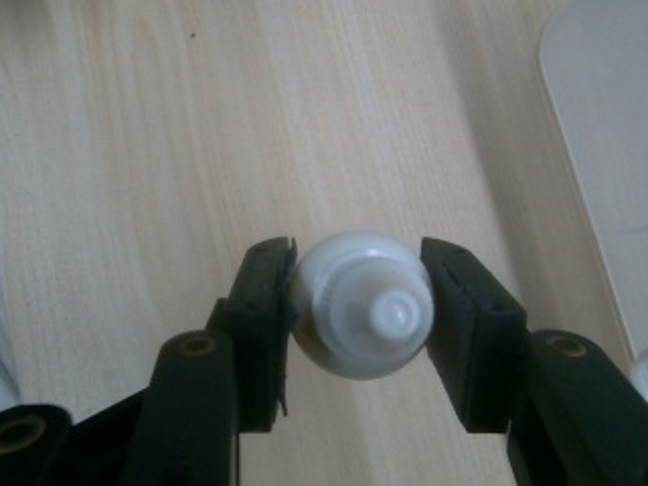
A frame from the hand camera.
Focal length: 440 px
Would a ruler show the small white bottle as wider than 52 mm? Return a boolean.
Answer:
false
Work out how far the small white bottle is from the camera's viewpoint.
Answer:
78 mm
